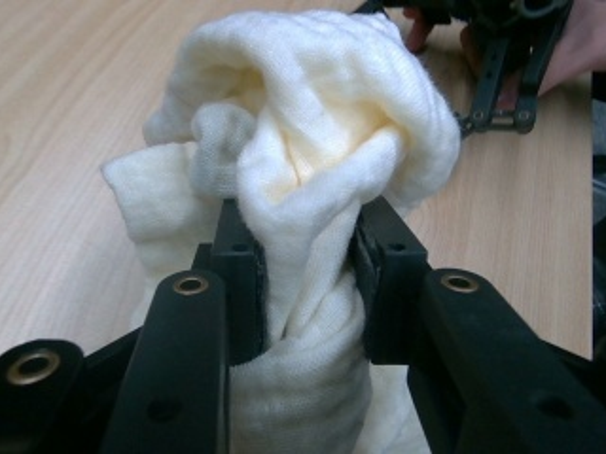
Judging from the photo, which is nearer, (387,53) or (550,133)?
(387,53)

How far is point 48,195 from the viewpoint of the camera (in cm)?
21.2

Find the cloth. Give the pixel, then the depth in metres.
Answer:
[298, 171], 0.092 metres

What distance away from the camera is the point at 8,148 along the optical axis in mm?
219

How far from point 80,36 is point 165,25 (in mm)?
57

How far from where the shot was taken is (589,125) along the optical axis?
1.074 feet

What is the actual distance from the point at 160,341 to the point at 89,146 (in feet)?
0.686

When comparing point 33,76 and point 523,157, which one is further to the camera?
point 523,157

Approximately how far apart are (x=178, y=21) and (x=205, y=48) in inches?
8.76

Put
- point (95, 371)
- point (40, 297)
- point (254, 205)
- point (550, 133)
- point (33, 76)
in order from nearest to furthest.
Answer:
point (95, 371)
point (254, 205)
point (40, 297)
point (33, 76)
point (550, 133)

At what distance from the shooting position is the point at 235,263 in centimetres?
8.0

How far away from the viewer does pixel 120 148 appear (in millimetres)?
234

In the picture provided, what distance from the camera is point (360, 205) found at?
3.87 inches

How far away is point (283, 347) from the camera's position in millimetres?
89

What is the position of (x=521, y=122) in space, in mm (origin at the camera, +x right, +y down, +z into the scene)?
(114, -55, 224)

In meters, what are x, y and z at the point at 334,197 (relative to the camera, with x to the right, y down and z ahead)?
(0.006, -0.006, 0.088)

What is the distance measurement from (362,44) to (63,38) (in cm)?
25.7

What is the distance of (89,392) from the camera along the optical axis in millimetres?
61
